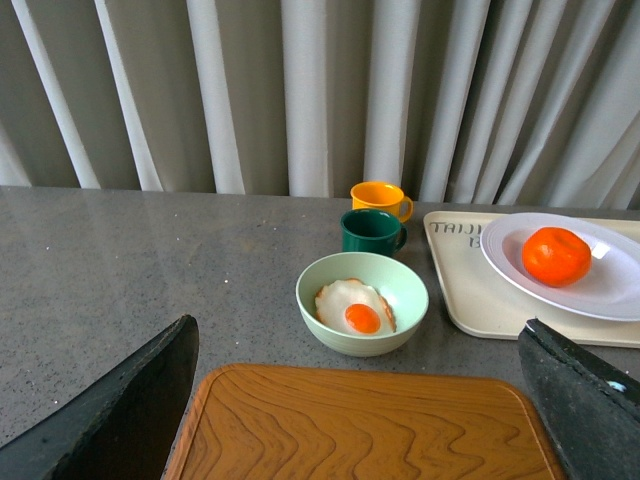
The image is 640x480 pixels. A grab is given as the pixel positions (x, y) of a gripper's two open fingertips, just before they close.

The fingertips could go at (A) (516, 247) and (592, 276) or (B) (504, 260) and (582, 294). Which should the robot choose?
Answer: A

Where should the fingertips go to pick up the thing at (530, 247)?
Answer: [[514, 251], [594, 268]]

